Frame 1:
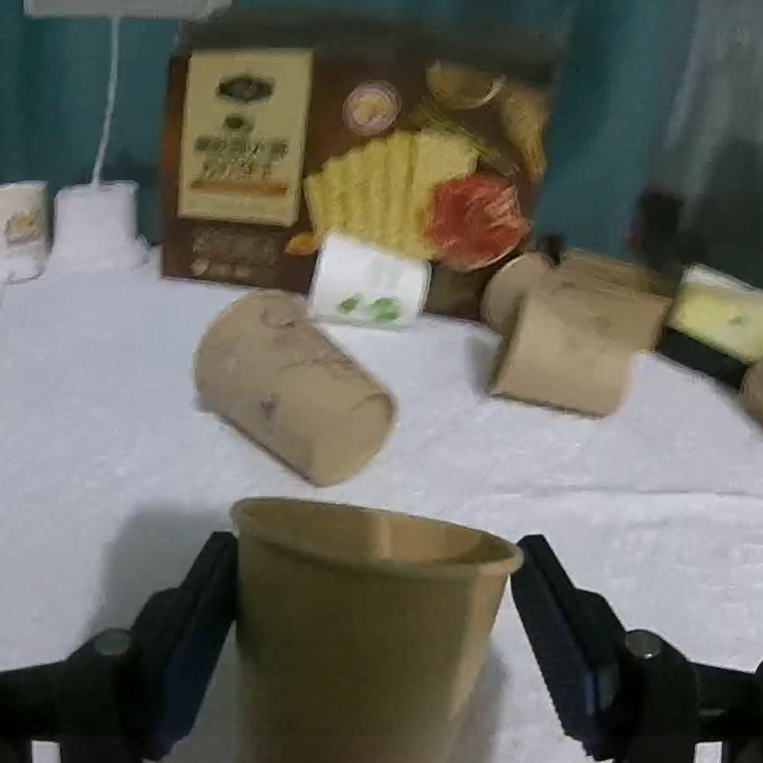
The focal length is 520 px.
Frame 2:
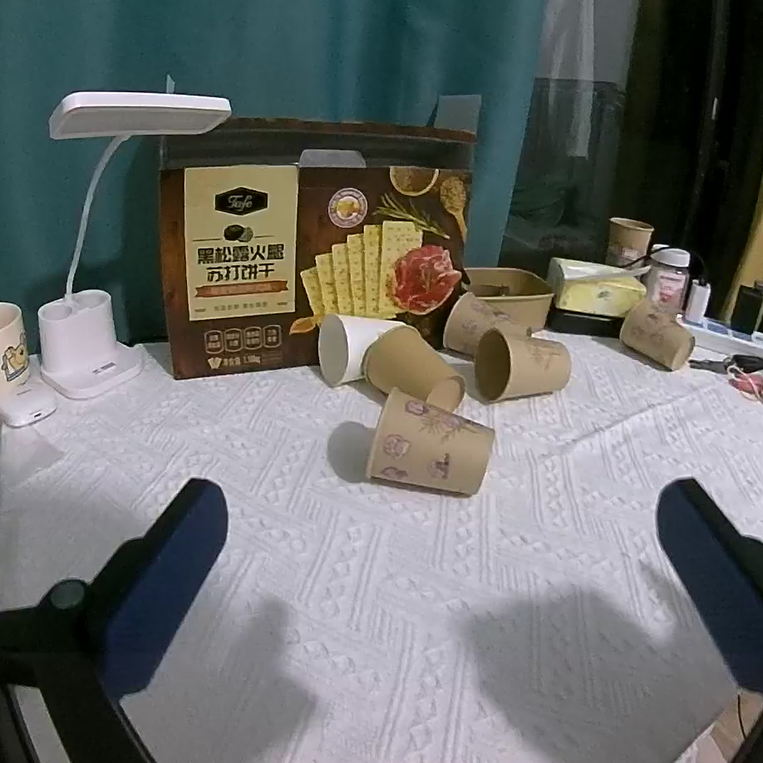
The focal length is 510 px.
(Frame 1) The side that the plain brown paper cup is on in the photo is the left.
